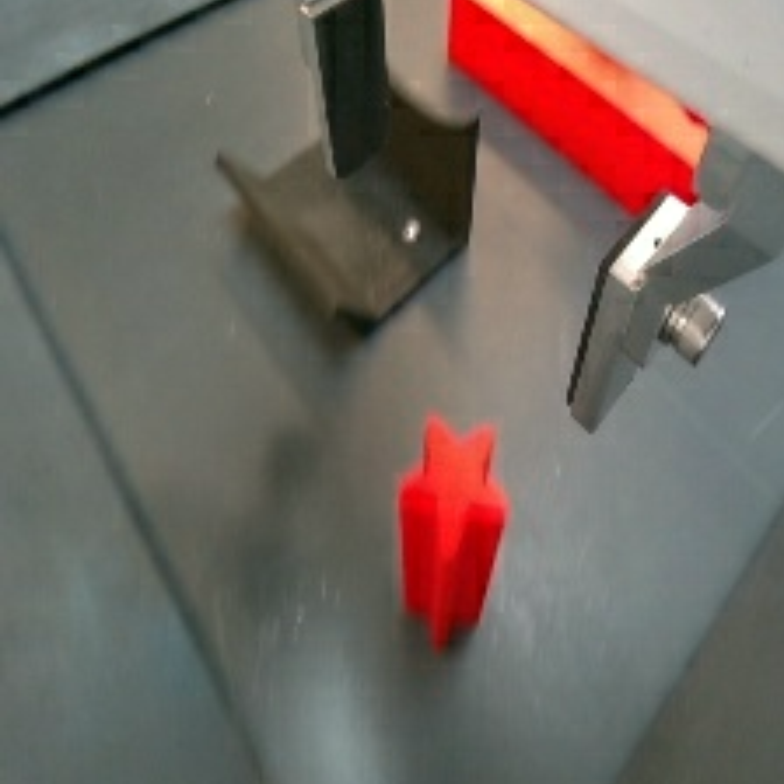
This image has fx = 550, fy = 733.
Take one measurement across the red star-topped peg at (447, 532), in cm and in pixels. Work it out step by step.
Real span ≈ 3.6 cm
Opposite edges: (400, 532), (502, 532)
Span in pixels = 502 − 400 = 102 px
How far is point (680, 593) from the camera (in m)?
0.264
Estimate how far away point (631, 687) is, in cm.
24.5
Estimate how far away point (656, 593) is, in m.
0.264
